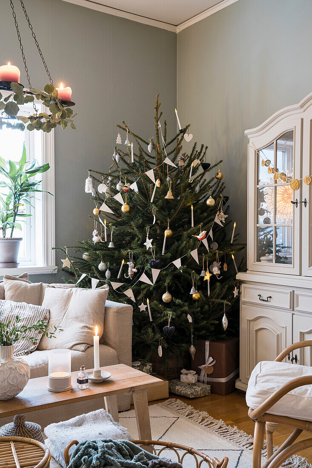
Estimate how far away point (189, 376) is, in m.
3.047
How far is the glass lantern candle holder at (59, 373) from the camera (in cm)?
171.4
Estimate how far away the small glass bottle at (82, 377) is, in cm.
172.0
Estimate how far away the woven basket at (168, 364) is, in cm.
318.0
